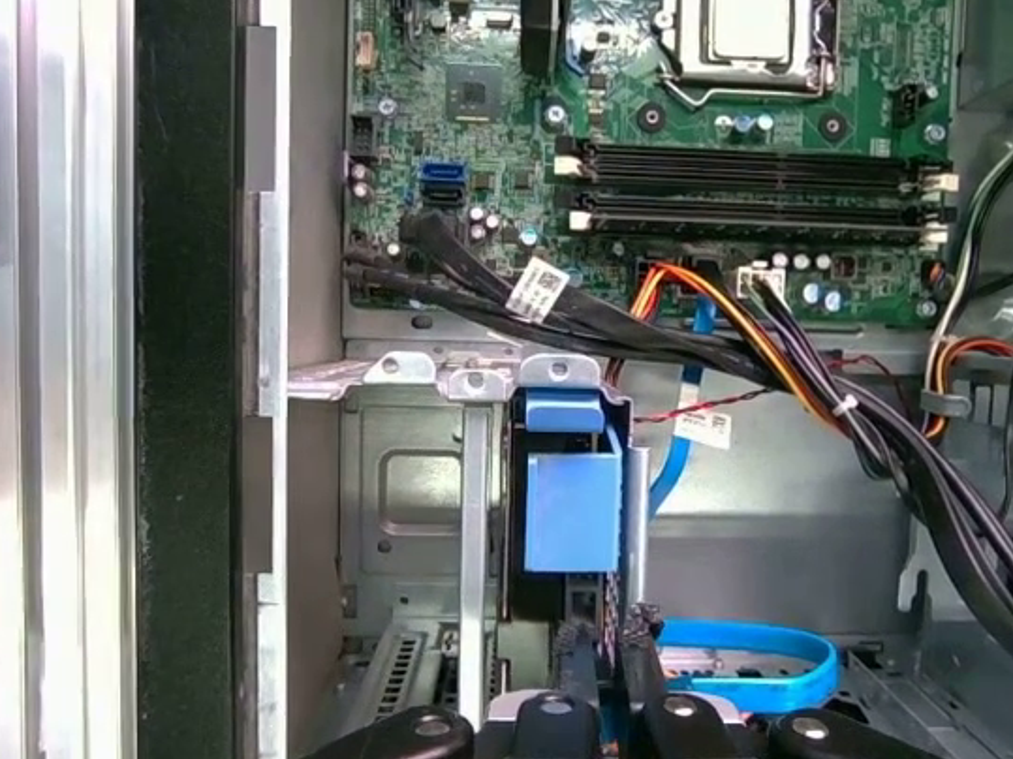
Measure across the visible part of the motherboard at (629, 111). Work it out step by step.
Actual size ≈ 24.4 cm
Opposite edges: (351, 106), (950, 117)
Size in the image = √((950 − 351)² + (117 − 106)²) = 599 px
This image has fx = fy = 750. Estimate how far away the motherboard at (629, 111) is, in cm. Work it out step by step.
Depth = focal length × actual size ÷ size in the image = 750 × 24.4 ÷ 599 = 30.6 cm
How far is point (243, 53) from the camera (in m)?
0.14
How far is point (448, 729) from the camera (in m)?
0.11
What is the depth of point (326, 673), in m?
0.27
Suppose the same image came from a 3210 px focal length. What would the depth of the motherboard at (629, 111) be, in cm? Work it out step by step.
Depth = focal length × actual size ÷ size in the image = 3210 × 24.4 ÷ 599 = 130.8 cm
